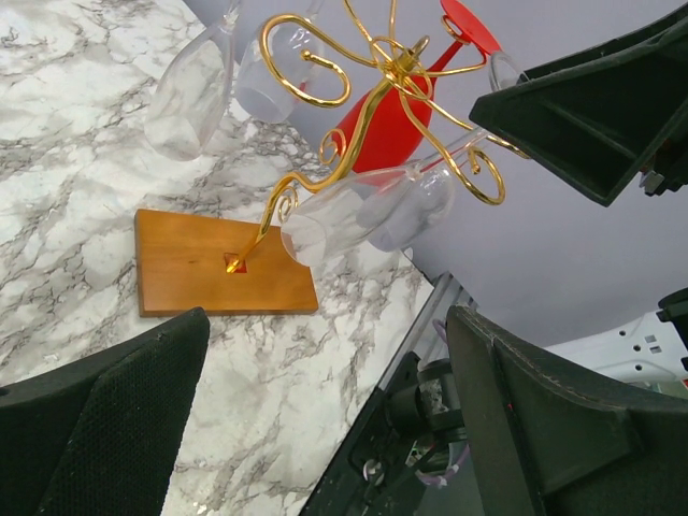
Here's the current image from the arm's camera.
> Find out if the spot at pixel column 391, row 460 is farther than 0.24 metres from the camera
Yes.
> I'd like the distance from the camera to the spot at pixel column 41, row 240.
Roughly 0.402 metres.
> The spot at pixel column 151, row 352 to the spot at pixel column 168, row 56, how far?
Roughly 0.646 metres.
